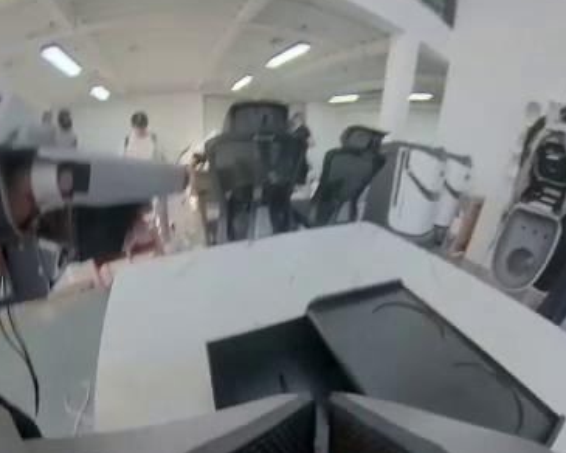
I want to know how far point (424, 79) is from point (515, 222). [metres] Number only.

4.12

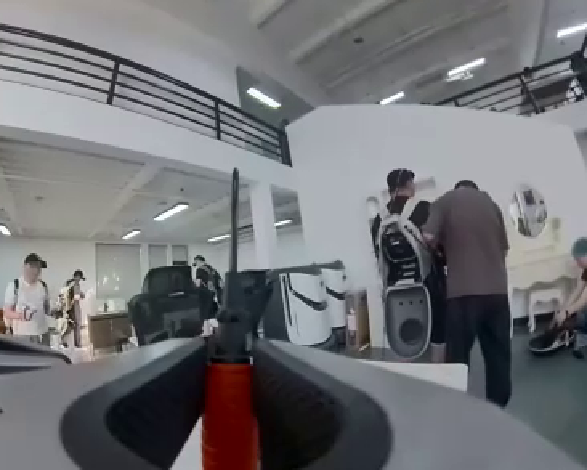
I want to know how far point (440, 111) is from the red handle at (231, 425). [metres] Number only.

3.83

